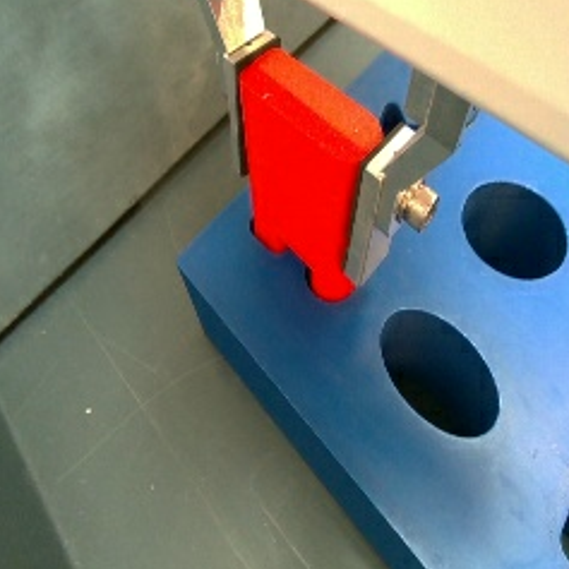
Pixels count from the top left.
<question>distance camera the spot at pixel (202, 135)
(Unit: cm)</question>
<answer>approximately 27.6 cm</answer>
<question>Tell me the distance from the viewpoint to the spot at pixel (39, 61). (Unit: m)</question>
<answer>approximately 0.224 m</answer>
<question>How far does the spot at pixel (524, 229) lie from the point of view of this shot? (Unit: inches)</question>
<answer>approximately 7.2 in</answer>
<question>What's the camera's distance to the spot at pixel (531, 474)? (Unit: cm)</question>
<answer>approximately 12.0 cm</answer>
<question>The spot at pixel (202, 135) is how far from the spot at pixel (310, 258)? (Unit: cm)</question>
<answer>approximately 16.6 cm</answer>
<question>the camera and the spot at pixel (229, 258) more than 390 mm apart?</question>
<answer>no</answer>
